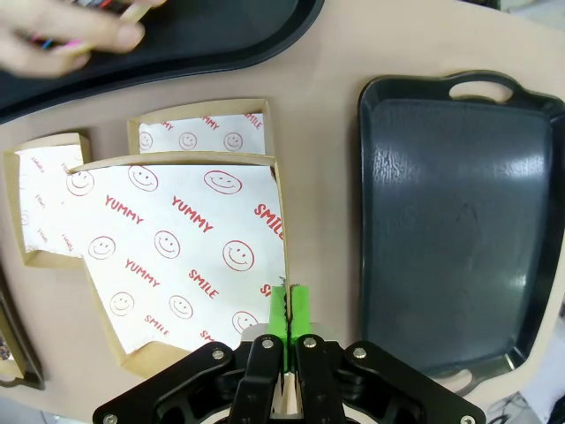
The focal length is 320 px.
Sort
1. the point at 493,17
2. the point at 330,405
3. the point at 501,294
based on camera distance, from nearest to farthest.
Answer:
the point at 330,405, the point at 493,17, the point at 501,294

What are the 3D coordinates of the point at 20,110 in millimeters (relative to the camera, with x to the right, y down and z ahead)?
(-311, -128, 271)

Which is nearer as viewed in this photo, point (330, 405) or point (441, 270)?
point (330, 405)

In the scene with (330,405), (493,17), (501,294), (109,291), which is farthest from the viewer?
(501,294)

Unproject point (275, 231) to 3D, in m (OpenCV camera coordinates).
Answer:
(-0.004, 0.006, 0.148)

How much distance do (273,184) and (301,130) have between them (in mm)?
170

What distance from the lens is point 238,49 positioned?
270mm

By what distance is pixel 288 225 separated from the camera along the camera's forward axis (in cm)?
32.0

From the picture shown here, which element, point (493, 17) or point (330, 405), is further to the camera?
point (493, 17)

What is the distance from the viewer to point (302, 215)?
31.8cm

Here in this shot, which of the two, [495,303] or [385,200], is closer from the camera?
[385,200]

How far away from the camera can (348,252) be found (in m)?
0.330

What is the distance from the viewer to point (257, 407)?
73mm

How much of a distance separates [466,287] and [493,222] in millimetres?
85

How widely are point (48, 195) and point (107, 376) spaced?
272 millimetres

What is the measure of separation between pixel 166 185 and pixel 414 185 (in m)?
0.247

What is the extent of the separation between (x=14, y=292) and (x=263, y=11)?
0.495 m

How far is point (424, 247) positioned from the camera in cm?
32.3

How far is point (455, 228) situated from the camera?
12.49 inches

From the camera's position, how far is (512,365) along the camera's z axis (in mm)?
364

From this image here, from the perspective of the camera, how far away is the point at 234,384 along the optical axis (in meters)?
0.095

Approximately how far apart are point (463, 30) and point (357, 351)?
341mm

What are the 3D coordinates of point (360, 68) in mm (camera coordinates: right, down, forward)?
(74, -144, 278)
